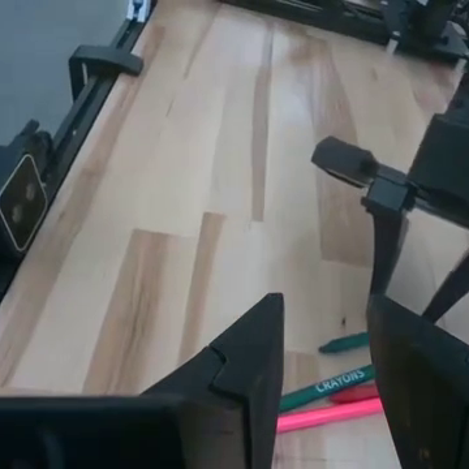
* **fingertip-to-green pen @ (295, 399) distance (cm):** 14.0
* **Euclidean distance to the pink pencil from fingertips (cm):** 14.0
